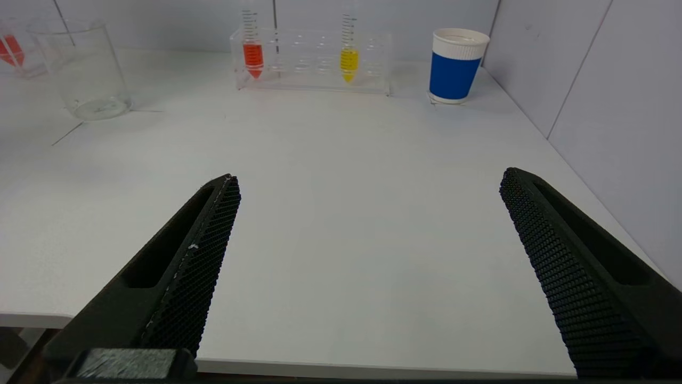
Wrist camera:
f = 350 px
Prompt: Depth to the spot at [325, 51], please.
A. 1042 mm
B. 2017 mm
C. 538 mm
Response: C.

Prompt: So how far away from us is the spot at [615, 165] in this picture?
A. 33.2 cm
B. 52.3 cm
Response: A.

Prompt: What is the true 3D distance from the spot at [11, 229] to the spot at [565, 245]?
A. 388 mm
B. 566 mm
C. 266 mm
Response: A.

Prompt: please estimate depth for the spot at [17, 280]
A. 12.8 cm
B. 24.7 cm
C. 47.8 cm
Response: B.

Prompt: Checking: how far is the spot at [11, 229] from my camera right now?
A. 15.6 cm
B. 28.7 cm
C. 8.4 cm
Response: B.

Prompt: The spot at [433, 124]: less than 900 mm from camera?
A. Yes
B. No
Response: A.

